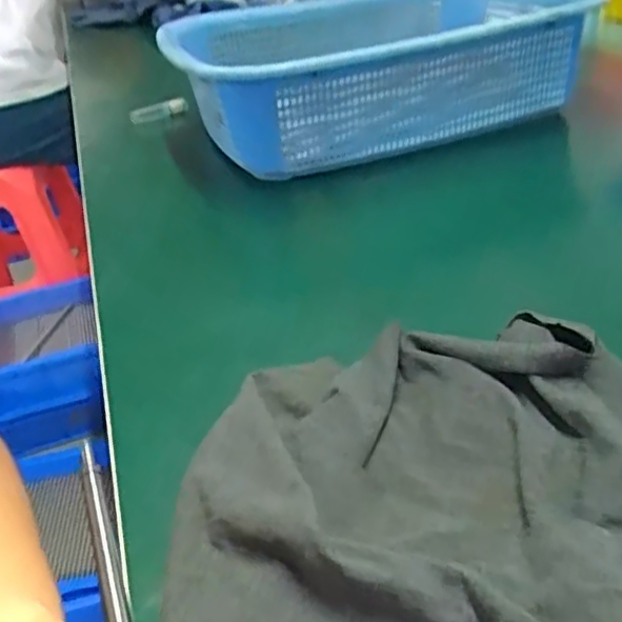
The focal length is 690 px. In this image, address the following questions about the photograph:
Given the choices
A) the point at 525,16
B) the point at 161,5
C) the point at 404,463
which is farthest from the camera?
the point at 161,5

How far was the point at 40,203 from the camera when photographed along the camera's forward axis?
1320mm

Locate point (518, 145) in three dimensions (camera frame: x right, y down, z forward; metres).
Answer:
(0.175, -0.139, 0.574)

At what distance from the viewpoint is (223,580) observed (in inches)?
8.79

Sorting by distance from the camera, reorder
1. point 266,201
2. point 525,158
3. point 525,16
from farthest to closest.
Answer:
1. point 525,158
2. point 266,201
3. point 525,16

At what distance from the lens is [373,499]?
0.798 ft

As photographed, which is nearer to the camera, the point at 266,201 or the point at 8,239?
the point at 266,201

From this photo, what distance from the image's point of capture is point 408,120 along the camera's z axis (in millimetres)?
489

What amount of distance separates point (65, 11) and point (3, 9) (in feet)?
0.35

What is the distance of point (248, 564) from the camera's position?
22.7 centimetres

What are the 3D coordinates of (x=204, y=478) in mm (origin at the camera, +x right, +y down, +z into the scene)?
(-39, 62, 256)

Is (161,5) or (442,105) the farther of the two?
(161,5)

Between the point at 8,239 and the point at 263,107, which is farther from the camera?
the point at 8,239

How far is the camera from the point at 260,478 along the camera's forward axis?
243 mm

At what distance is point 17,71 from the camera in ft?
3.69

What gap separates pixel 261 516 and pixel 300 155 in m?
0.32

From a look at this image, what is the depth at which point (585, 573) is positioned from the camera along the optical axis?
0.629ft

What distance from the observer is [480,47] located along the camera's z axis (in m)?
0.45

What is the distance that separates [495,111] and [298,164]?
0.527 feet

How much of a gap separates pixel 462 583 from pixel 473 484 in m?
0.05

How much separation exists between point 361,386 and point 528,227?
0.43 metres

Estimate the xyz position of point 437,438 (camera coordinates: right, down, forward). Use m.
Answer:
(0.050, 0.050, 0.267)

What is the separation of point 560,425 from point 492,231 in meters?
0.44
